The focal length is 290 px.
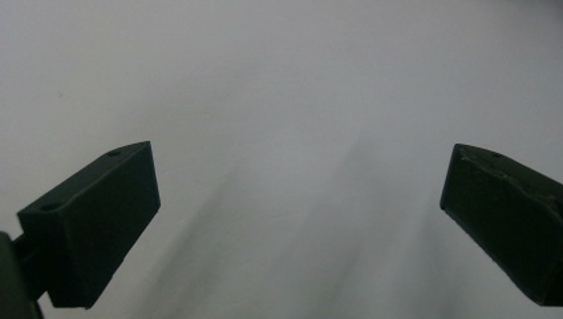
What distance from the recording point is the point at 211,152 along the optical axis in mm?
138

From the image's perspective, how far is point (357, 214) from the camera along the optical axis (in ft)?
0.42

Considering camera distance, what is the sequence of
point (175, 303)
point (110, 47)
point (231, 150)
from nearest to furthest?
point (175, 303), point (231, 150), point (110, 47)

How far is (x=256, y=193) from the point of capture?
0.428ft

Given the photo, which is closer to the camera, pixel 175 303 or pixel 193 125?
pixel 175 303

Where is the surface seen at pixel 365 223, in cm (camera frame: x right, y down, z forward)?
(3.7, 2.8, 12.6)

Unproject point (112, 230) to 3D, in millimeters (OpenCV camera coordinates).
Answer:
(-41, 17, 68)

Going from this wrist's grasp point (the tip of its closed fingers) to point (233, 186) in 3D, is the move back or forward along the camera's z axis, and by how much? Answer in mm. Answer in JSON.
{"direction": "forward", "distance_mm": 24}

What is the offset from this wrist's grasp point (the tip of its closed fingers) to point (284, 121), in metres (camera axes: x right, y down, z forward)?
(-0.003, -0.015, 0.039)

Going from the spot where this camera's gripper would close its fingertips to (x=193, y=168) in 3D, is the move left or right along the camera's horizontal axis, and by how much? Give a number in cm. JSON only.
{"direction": "left", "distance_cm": 4.6}

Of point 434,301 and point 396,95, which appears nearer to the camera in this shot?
point 434,301

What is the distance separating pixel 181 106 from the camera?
0.486 feet

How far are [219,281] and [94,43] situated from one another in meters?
0.15

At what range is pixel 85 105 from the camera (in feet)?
0.48

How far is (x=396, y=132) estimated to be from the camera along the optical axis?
146mm

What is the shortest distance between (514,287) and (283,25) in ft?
0.57

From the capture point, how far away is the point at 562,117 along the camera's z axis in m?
0.15

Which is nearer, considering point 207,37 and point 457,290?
point 457,290

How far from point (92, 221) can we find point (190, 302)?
2.53 inches

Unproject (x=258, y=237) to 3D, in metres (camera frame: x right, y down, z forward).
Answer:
(-0.010, 0.033, 0.122)

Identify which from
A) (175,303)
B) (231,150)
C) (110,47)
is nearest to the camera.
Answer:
(175,303)

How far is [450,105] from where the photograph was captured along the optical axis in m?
0.15

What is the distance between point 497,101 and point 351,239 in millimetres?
116

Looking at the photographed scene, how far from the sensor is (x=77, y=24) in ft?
0.56

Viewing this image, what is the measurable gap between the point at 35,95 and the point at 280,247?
0.486 feet

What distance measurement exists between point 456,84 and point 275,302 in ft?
0.49

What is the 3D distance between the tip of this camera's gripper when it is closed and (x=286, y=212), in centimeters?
3.4
